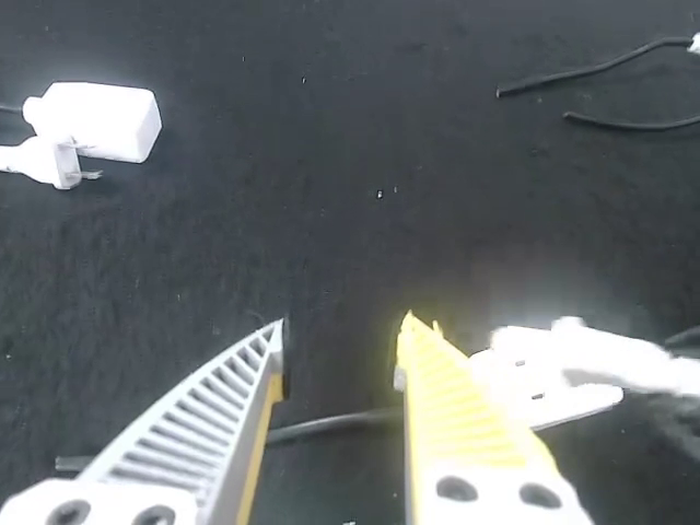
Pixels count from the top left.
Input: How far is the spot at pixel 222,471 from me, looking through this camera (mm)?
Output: 83
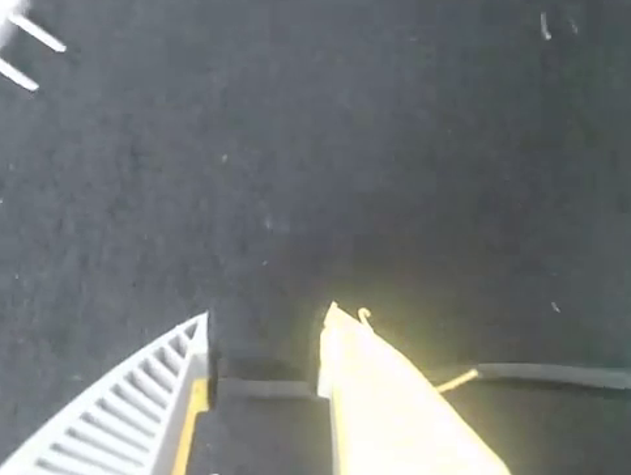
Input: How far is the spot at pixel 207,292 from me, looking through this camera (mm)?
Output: 159
